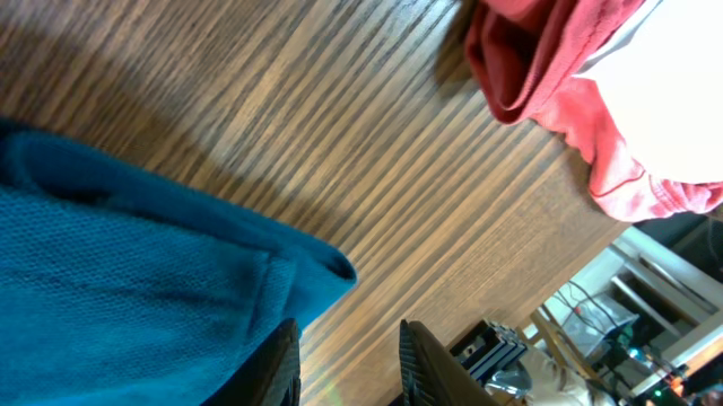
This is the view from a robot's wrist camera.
Comparing pixel (250, 365) with pixel (124, 142), the object at greater depth is pixel (124, 142).
Comparing pixel (84, 214) with pixel (313, 102), the object at greater depth is pixel (313, 102).
Comparing pixel (232, 181) with pixel (33, 201), the object at greater depth is pixel (232, 181).
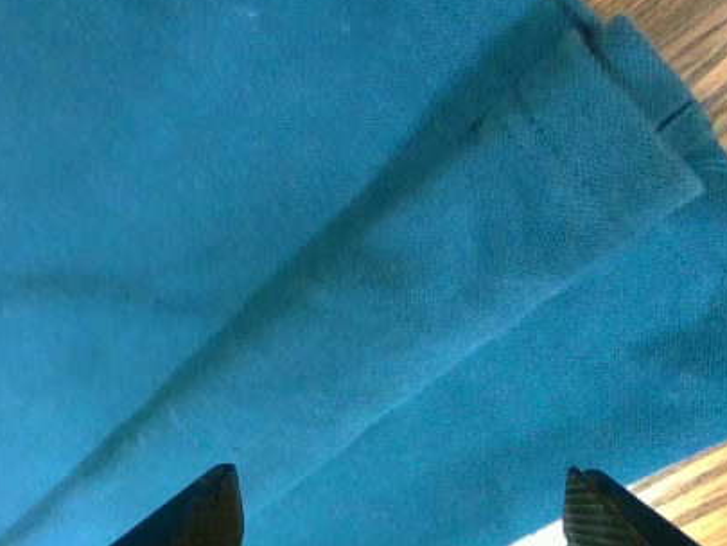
Comparing pixel (571, 87) with pixel (508, 503), the object at greater depth is pixel (508, 503).
Comparing pixel (2, 471) with pixel (440, 22), the object at greater depth is pixel (2, 471).
Comparing pixel (519, 252) with pixel (693, 123), the object at greater depth is pixel (519, 252).
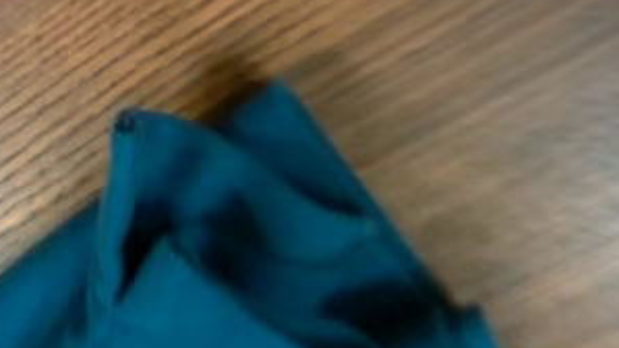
Comparing pixel (452, 239) with pixel (127, 179), the object at greater depth is pixel (452, 239).
